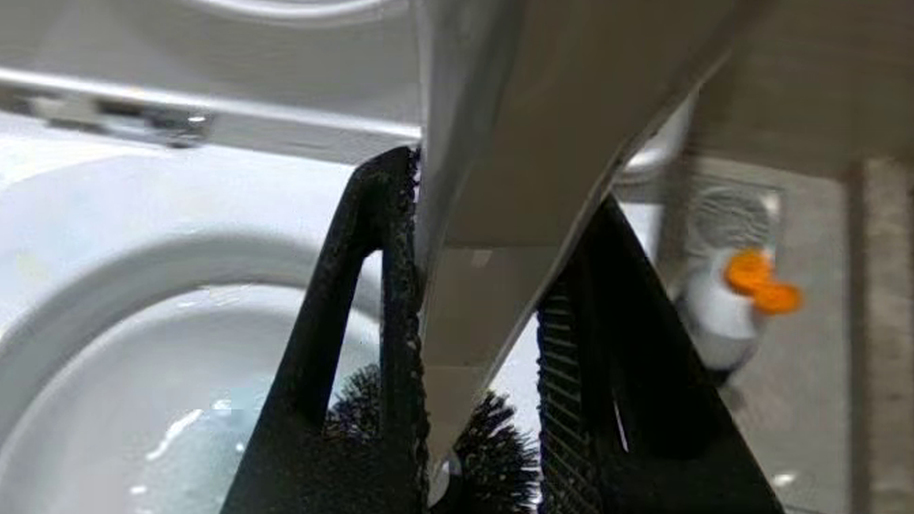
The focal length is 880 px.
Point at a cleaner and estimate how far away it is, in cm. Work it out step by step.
Location: (731, 294)
Edges: (695, 267), (761, 334)
Span in the image = √((761 − 695)² + (334 − 267)²) = 94 px
Physical span ≈ 6.6 cm
Distance = focal length × physical span / span in the image = 880 × 6.6 / 94 = 61.8 cm
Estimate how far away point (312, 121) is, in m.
0.47
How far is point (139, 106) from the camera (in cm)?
48.9
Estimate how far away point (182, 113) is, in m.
0.49
